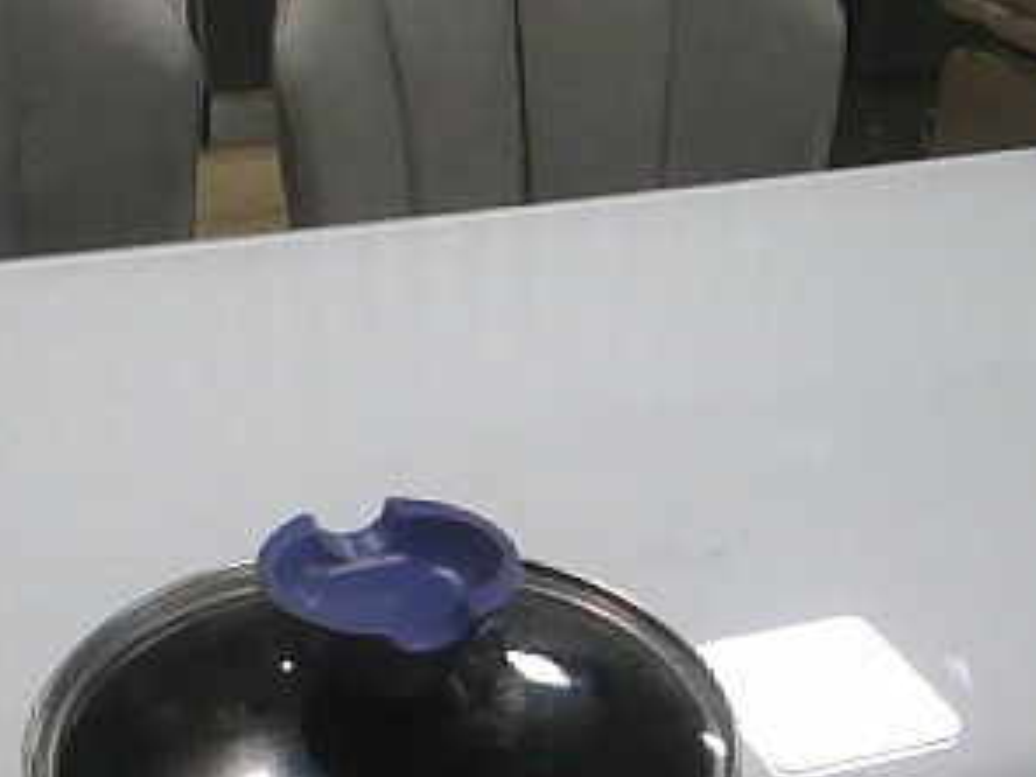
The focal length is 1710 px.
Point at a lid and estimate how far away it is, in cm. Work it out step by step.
Location: (194, 747)
Opposite edges: (29, 754), (736, 754)
Apparent size = 736 - 29 = 707 px
True size: about 16.9 cm
Distance = focal length * true size / apparent size = 1710 * 16.9 / 707 = 40.9 cm
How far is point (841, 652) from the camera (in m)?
0.610
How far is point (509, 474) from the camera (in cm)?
72.2
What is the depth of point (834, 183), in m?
1.052
